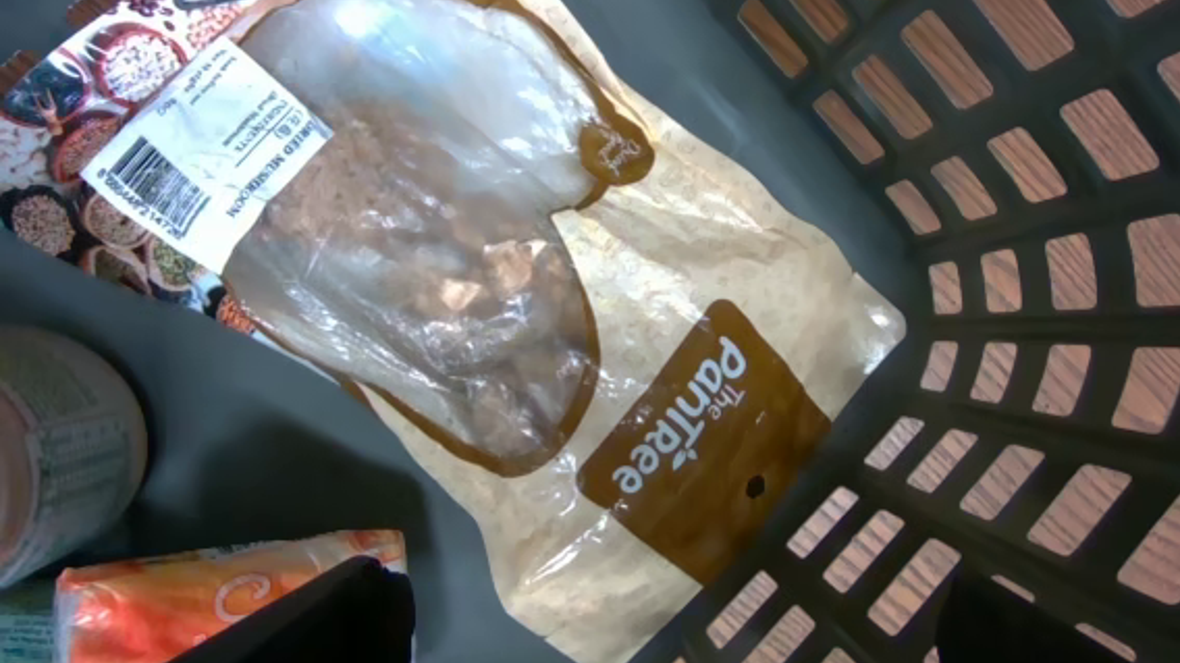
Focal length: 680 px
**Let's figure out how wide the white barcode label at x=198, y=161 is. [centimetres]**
roughly 4.8 centimetres

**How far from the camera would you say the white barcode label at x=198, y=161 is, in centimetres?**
Somewhere near 16.5 centimetres.

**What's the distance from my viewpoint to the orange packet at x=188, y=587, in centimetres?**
Depth: 15.7 centimetres.

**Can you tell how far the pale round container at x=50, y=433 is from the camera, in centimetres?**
Somewhere near 15.1 centimetres.

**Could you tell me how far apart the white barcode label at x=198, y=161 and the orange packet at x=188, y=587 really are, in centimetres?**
Somewhere around 10.3 centimetres.

